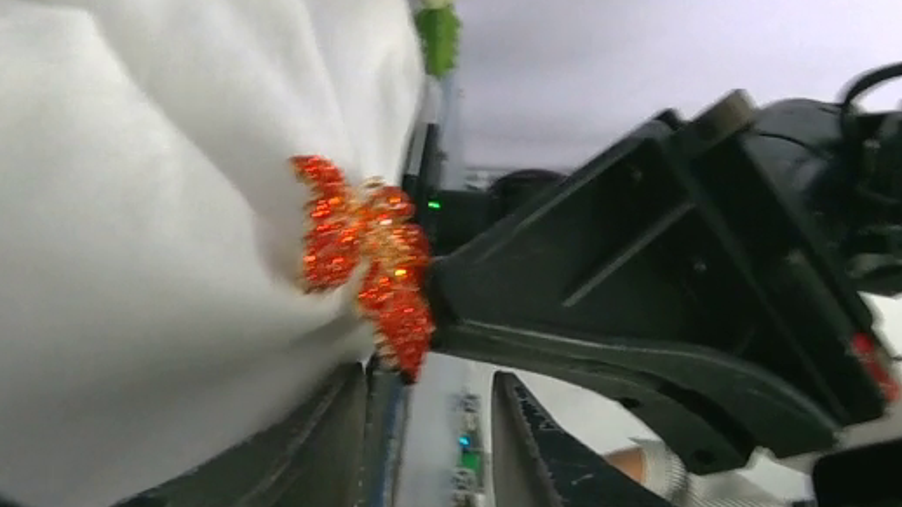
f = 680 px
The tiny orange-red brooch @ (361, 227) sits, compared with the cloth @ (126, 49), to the right in the photo.
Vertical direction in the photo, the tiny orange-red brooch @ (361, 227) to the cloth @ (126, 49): up.
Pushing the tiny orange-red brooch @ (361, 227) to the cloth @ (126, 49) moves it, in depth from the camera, farther
